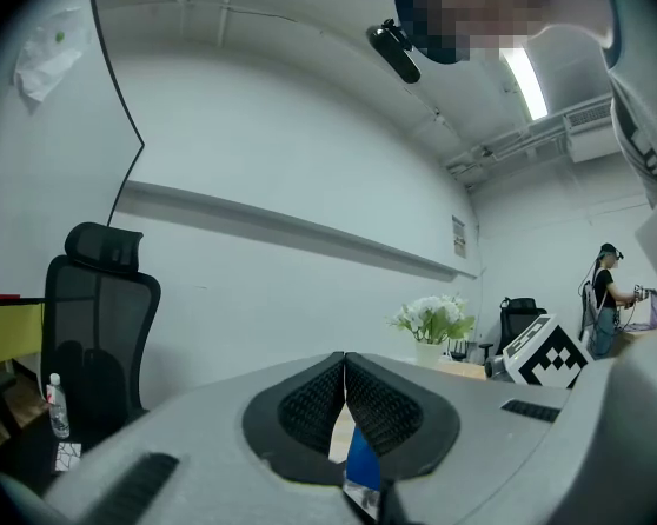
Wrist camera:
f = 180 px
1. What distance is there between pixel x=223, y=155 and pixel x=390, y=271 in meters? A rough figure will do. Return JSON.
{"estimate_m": 1.6}
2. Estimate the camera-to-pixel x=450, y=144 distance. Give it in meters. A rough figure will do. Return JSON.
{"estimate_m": 1.9}
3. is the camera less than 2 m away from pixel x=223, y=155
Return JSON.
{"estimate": true}
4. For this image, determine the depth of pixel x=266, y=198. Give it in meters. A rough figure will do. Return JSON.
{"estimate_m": 1.0}
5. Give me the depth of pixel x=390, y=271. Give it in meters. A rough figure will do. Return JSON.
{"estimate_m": 1.6}
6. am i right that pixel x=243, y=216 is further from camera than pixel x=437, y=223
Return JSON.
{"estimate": false}
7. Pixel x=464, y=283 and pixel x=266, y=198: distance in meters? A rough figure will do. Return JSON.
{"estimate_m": 2.6}
